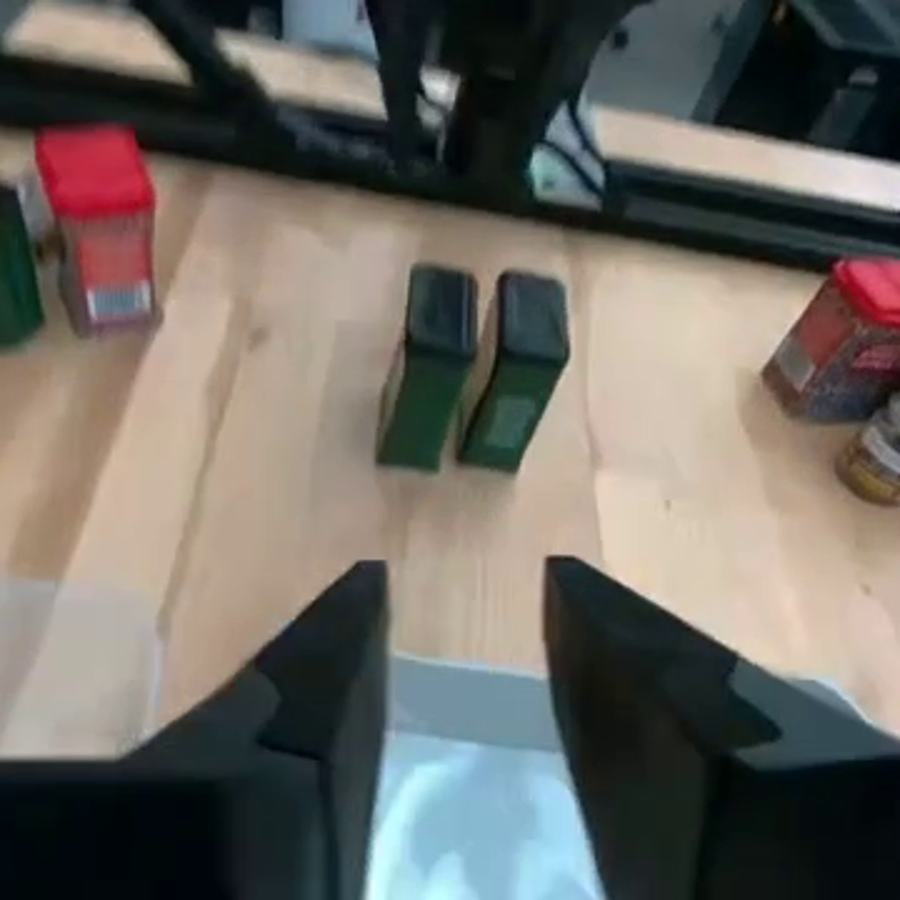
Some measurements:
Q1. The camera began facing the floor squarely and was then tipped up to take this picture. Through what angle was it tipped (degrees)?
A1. Approx. 42°.

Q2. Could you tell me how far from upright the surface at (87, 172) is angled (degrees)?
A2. Approx. 88°.

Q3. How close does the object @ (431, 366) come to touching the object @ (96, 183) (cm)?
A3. Approx. 12.3 cm.

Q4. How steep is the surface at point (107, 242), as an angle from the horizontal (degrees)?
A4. Approx. 90°.

